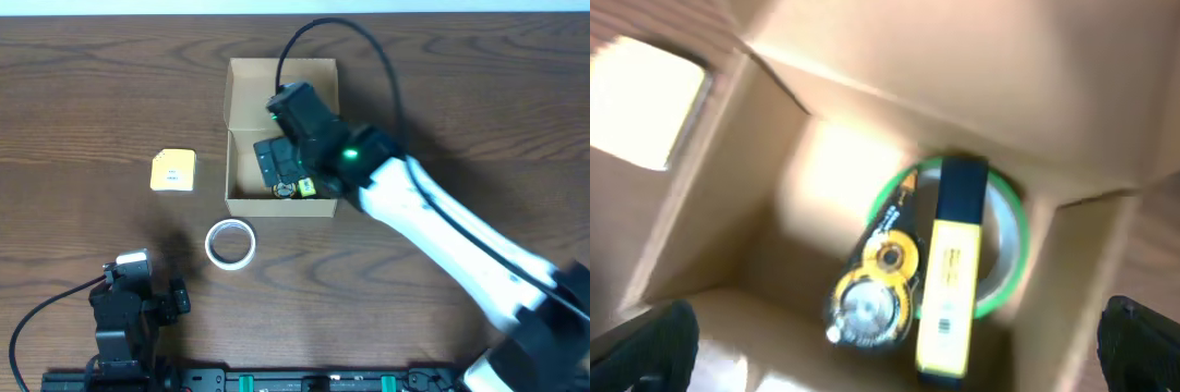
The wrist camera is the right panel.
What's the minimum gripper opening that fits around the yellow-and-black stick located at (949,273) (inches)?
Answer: 1.0 inches
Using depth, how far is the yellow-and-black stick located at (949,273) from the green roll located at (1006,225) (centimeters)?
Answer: 4.3 centimeters
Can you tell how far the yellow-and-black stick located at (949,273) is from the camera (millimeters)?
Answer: 214 millimeters
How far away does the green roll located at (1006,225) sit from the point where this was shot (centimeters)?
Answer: 22.9 centimeters
